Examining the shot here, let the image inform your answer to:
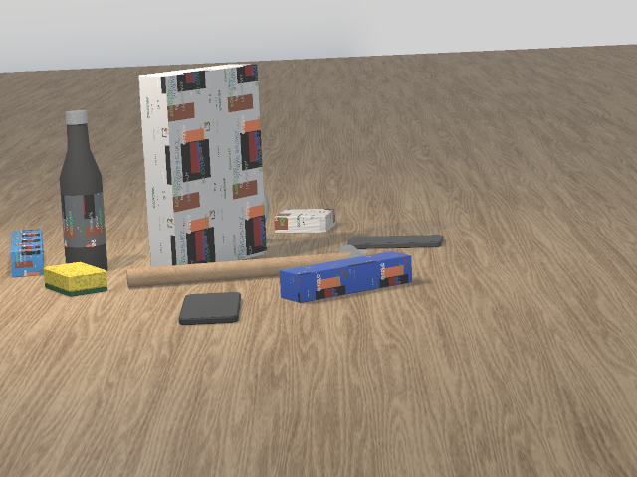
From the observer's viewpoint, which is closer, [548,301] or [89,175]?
[548,301]

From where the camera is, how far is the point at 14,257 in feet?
7.86

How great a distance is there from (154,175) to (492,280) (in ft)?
1.62

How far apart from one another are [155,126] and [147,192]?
0.314ft

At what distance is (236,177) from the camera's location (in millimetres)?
2426

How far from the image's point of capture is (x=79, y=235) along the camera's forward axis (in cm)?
238.3

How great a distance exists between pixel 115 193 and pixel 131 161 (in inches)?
19.50

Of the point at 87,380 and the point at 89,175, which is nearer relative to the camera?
the point at 87,380

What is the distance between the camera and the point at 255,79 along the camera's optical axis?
2.44 meters

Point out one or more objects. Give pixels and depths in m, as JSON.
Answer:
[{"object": "bottle", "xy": [82, 198], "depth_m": 2.374}, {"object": "box", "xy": [27, 253], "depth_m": 2.396}]

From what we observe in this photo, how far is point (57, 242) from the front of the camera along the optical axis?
8.782 ft

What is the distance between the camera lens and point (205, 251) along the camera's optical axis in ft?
7.83

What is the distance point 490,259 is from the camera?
2369 mm

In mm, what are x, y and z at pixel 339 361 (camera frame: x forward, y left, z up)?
(1828, -23, -134)

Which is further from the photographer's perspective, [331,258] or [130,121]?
[130,121]

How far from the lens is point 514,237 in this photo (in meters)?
2.54

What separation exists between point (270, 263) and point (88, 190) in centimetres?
28.7

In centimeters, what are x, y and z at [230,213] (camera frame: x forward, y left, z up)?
(242.2, 12.7, 3.7)
